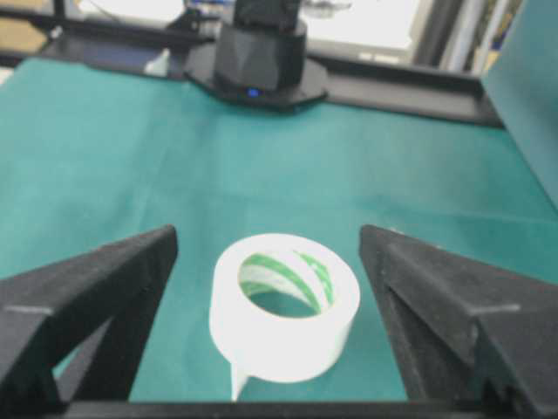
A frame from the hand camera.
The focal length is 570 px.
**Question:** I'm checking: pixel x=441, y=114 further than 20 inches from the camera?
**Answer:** Yes

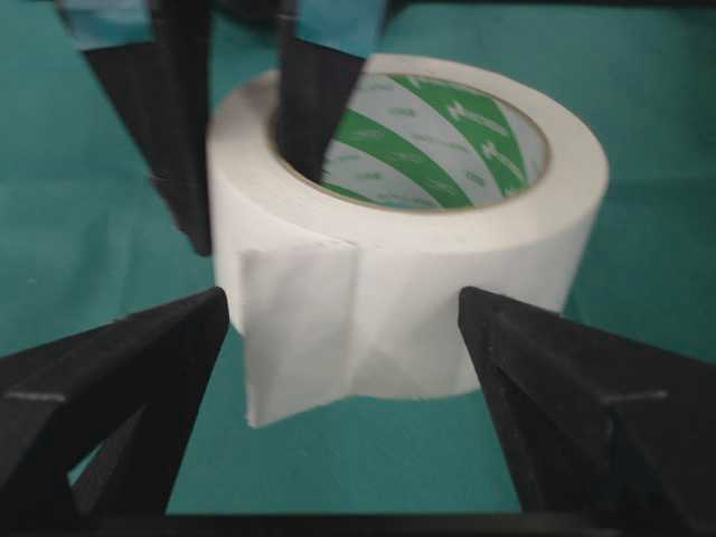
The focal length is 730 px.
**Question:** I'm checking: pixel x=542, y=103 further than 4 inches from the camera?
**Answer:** Yes

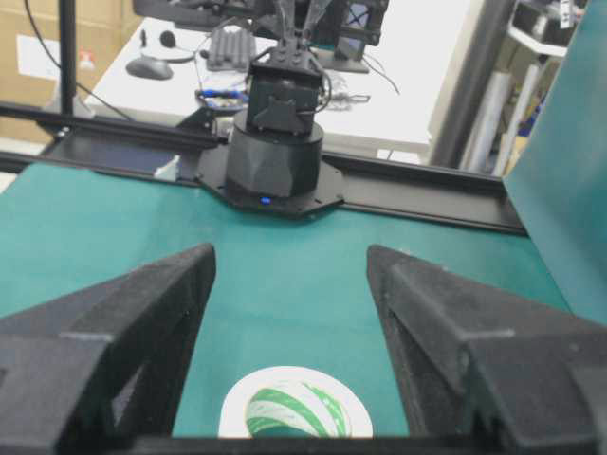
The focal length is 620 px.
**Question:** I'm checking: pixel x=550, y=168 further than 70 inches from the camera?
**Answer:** No

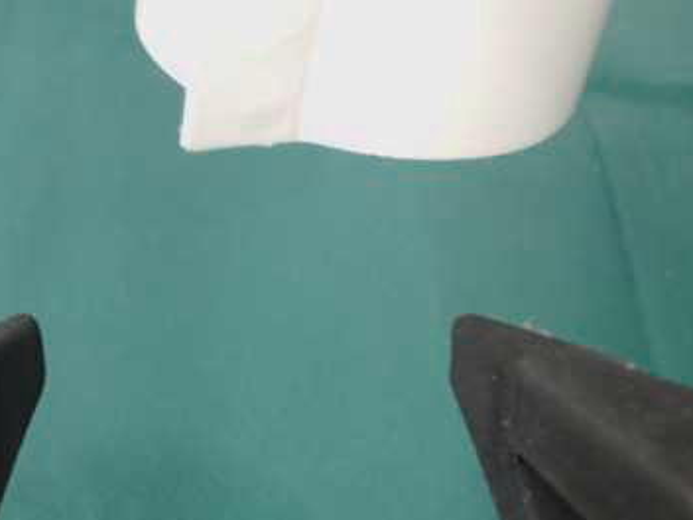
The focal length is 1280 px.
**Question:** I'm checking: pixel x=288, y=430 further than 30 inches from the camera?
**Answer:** No

